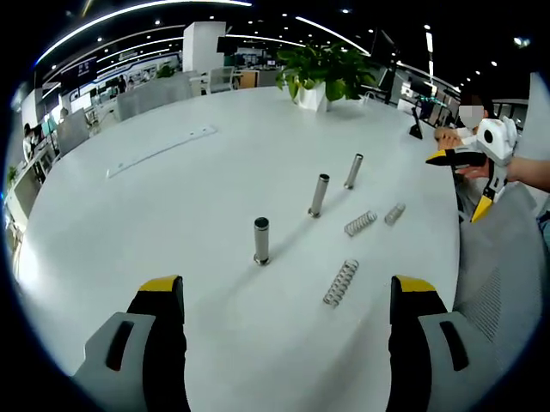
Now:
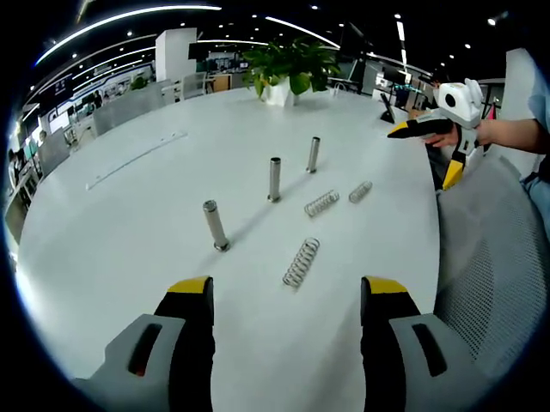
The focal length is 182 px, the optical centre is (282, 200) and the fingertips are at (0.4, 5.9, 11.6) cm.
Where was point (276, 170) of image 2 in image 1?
[322, 187]
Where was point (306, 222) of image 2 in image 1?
[345, 242]
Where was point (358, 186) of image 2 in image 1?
[394, 208]
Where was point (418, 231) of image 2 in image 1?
[442, 257]
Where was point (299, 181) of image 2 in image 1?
[337, 197]
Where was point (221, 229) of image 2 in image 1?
[267, 246]
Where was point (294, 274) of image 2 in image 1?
[334, 294]
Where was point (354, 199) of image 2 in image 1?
[389, 221]
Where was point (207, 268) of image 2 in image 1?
[247, 281]
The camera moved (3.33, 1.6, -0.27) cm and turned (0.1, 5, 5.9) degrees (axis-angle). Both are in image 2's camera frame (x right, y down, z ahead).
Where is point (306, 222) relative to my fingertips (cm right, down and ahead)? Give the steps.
In image 1: (345, 242)
Lens distortion: too large to triangulate
Depth ~ 21.0 cm
Right of the camera = (x - centre x) * depth / focal length = (306 - 282) * 21.0 / 182 = 2.8 cm
Down from the camera = (y - centre y) * depth / focal length = (222 - 200) * 21.0 / 182 = 2.5 cm
From the fingertips = (right, down, depth) - fingertips = (2.8, 2.5, 21.0) - (0.4, 5.9, 11.6) = (2.4, -3.4, 9.4) cm
Is that point where the fingertips would close? no
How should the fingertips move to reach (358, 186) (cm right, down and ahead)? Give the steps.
In image 1: (394, 208)
Lens distortion: too large to triangulate
Depth ~ 25.5 cm
Right of the camera ~ 11.4 cm
Down from the camera ~ -2.1 cm
From the fingertips = (right, down, depth) - fingertips = (11.4, -2.1, 25.5) - (0.4, 5.9, 11.6) = (11.0, -8.0, 13.9) cm
Is that point where the fingertips would close? no
